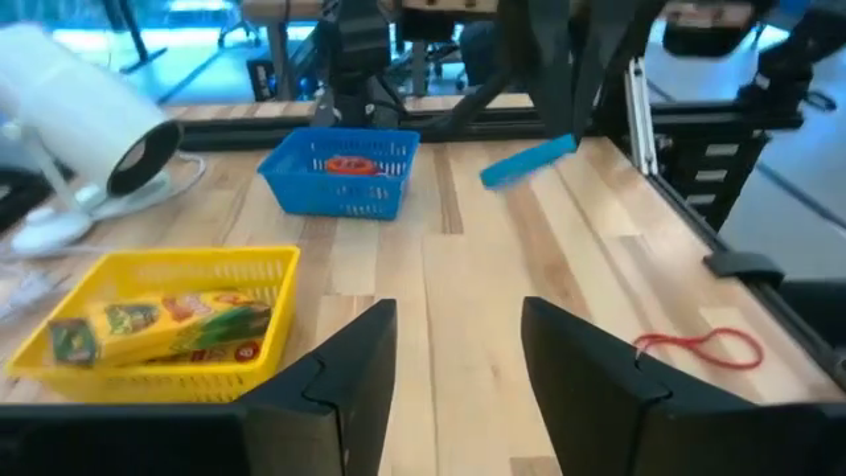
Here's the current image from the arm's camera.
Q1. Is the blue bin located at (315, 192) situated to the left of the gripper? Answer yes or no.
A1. yes

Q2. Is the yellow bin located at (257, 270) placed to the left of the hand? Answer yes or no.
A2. yes

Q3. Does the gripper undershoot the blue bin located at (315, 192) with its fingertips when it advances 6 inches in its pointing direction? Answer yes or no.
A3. yes

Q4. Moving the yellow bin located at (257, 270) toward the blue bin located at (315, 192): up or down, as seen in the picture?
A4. up

